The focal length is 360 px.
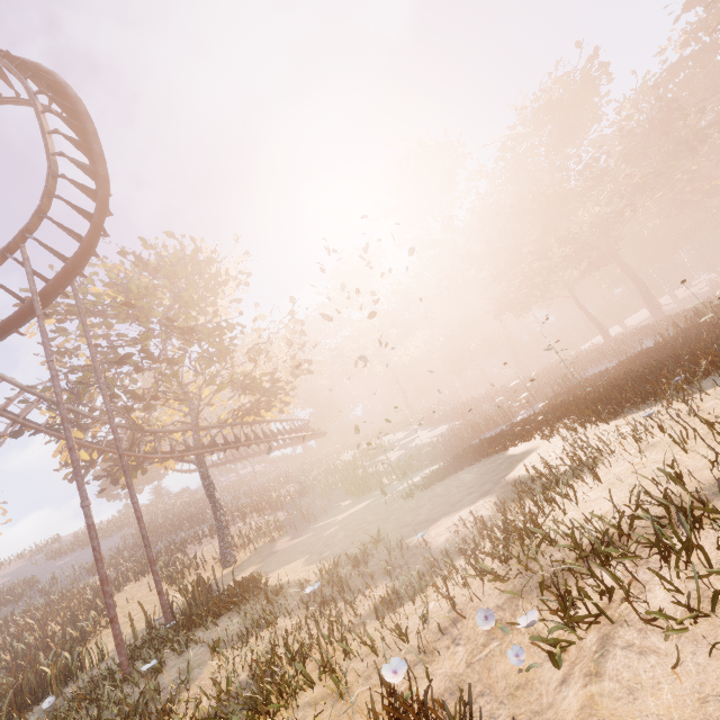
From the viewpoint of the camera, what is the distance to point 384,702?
3670 mm

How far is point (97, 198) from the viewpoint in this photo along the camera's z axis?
12172 millimetres

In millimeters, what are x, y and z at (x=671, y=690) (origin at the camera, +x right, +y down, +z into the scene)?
(2012, 2135, 2328)

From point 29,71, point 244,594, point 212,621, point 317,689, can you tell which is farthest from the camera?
point 29,71

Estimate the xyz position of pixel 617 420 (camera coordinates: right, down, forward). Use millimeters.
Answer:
(5517, 1292, 7727)

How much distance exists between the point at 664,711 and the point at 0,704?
53.2 feet

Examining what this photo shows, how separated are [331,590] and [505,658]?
4.43 m

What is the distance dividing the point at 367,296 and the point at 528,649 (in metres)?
54.3

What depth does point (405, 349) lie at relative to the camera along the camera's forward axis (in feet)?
190

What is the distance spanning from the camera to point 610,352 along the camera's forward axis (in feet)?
102

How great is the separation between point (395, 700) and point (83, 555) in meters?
54.0

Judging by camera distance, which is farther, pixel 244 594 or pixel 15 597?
pixel 15 597

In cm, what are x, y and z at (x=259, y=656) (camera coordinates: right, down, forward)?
(-161, 473, 575)

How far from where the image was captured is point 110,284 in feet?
67.9

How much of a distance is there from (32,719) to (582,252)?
53.2 meters

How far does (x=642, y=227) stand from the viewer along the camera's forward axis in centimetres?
5941

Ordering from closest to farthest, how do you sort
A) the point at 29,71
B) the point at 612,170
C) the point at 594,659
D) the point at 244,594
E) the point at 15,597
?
1. the point at 594,659
2. the point at 244,594
3. the point at 29,71
4. the point at 15,597
5. the point at 612,170

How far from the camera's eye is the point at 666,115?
1547 inches

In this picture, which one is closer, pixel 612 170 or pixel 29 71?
pixel 29 71

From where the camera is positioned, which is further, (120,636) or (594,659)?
(120,636)

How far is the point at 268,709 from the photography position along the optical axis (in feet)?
12.9

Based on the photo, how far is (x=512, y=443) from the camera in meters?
11.4

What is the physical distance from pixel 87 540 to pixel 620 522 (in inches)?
2410
